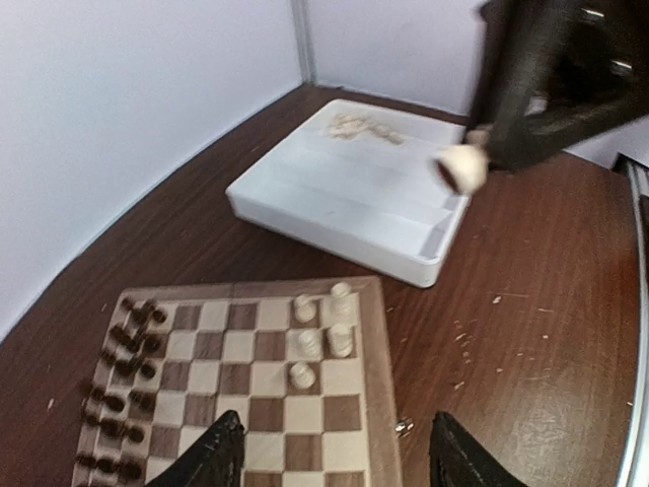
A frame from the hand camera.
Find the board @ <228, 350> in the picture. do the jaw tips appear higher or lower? Lower
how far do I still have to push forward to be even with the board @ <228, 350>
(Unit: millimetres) 158 millimetres
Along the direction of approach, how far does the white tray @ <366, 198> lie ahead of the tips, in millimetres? 358 millimetres
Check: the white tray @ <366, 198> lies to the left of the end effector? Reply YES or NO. NO
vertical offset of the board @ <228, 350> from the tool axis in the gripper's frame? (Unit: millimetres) Down by 108 millimetres
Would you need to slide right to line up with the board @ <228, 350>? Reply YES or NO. NO
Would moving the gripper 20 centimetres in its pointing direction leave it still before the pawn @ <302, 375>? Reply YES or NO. NO
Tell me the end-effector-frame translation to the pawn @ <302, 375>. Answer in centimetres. Left by 2.7 centimetres / down by 10.4 centimetres / forward by 12.7 centimetres
